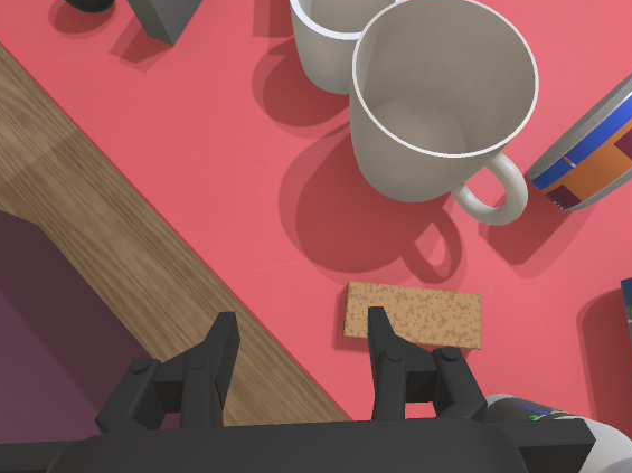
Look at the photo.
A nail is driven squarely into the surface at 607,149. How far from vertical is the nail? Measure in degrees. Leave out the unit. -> 45
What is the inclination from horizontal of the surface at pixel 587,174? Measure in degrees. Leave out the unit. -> 65
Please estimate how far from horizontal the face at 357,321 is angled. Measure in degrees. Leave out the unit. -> 0
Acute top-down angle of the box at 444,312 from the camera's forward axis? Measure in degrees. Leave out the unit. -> 79
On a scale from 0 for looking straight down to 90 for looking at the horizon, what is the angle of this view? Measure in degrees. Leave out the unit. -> 14
